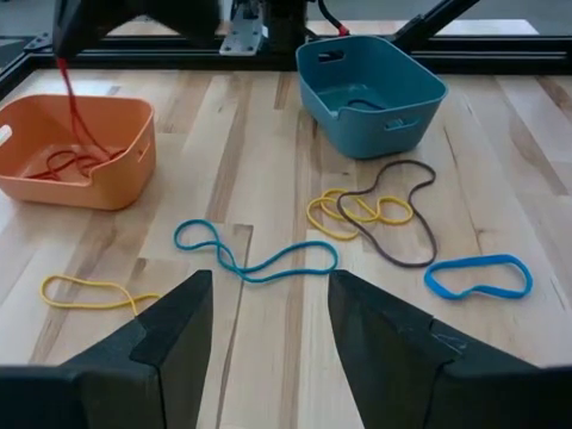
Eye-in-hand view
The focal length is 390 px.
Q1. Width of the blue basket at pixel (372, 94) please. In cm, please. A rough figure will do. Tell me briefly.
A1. The blue basket at pixel (372, 94) is roughly 13cm across.

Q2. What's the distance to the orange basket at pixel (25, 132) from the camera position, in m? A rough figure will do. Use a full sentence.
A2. Measured from the camera, the orange basket at pixel (25, 132) is 0.39m away.

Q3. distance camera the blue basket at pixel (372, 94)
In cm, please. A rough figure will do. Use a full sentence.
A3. From the lens, the blue basket at pixel (372, 94) is about 45cm away.

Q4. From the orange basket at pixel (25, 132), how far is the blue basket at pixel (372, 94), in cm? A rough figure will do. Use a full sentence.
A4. In the real scene, the orange basket at pixel (25, 132) and the blue basket at pixel (372, 94) are separated by 38cm, point to point.

